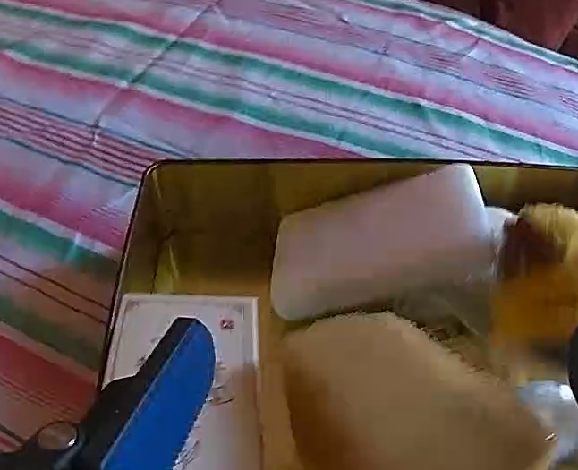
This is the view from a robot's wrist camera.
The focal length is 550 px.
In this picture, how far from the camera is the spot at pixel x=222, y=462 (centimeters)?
15.2 cm.
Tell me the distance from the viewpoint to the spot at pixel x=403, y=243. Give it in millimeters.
226 mm.
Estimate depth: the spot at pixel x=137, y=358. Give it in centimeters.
17.9 cm.
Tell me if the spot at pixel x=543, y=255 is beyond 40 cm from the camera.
No.
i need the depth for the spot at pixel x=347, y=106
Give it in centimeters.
35.1 cm.
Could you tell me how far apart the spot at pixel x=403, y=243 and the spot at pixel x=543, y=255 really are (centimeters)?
5.9 cm.
